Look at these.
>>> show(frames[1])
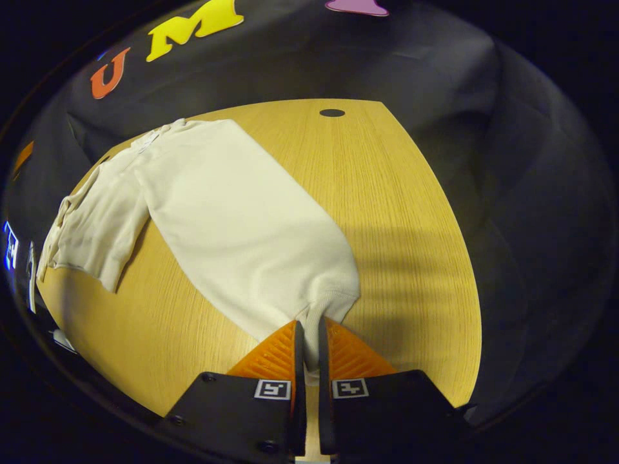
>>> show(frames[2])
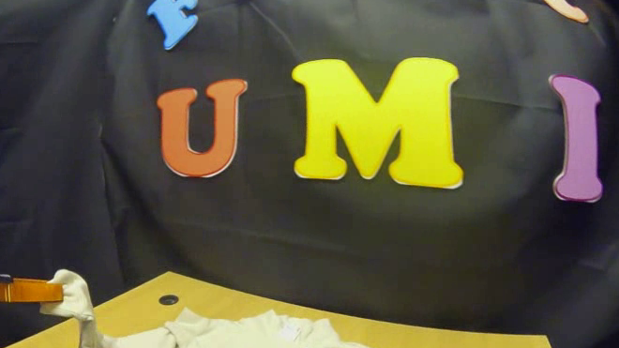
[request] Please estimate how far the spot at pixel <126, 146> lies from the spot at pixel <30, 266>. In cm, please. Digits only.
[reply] 61.7
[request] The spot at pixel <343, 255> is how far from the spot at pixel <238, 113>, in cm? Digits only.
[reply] 47.8
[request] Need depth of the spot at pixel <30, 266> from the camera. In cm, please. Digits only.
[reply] 66.2
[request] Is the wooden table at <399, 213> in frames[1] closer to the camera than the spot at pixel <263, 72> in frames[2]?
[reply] yes
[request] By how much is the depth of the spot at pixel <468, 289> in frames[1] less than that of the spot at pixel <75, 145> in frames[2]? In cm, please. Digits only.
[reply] 68.6
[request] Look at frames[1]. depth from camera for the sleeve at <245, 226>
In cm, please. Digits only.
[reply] 20.6
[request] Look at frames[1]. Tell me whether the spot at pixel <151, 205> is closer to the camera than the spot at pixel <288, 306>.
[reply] no
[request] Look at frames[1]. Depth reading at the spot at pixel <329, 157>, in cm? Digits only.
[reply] 28.1
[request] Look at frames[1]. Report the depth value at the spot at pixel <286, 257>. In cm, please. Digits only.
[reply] 17.9
